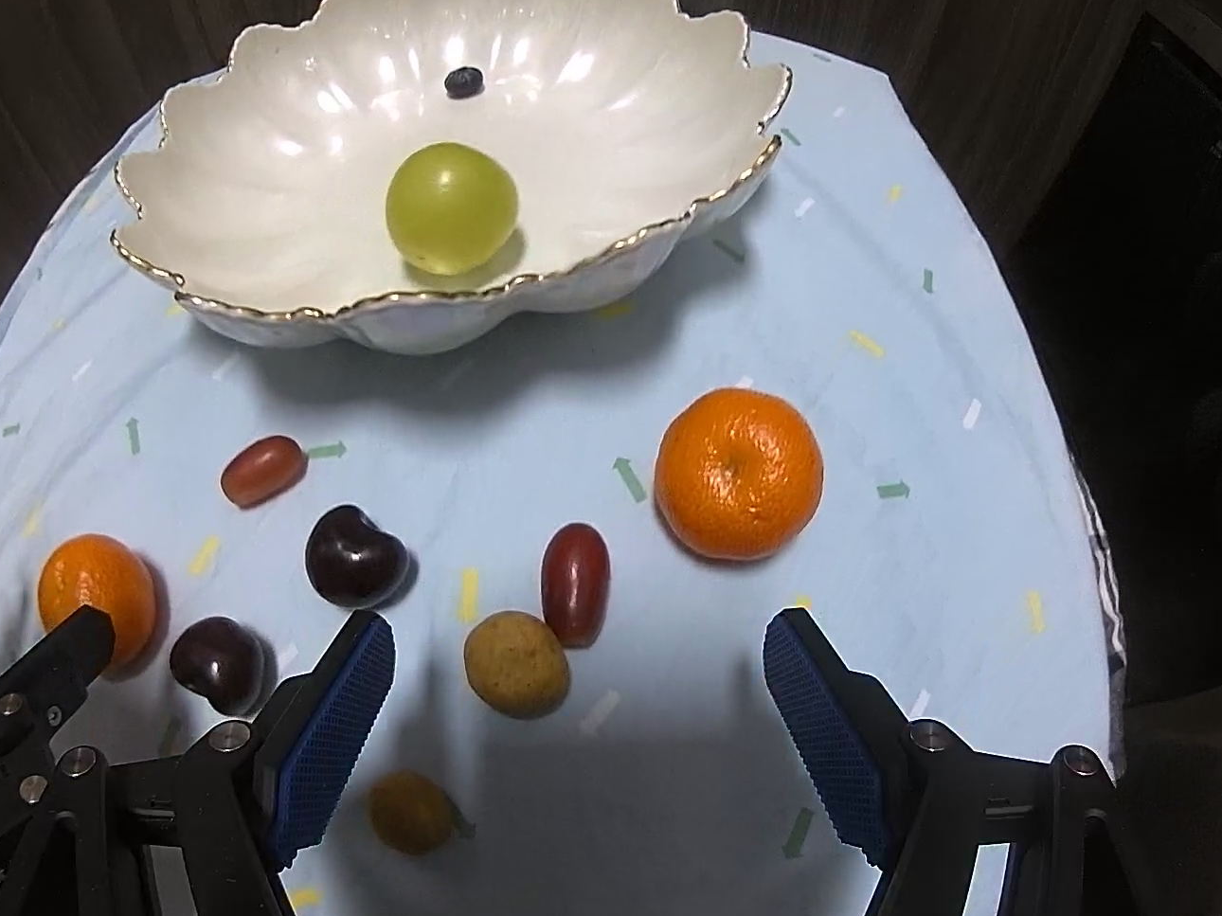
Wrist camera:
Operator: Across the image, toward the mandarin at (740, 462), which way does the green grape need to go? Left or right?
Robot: right
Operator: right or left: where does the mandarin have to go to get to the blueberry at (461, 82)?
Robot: left
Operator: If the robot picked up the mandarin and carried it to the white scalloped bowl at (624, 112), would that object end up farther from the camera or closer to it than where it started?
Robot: farther
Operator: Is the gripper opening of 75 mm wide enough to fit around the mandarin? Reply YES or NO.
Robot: YES
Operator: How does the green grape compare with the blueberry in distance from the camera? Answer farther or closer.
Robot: closer
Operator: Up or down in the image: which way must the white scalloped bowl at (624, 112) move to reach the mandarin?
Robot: down
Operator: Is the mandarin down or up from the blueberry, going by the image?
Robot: down
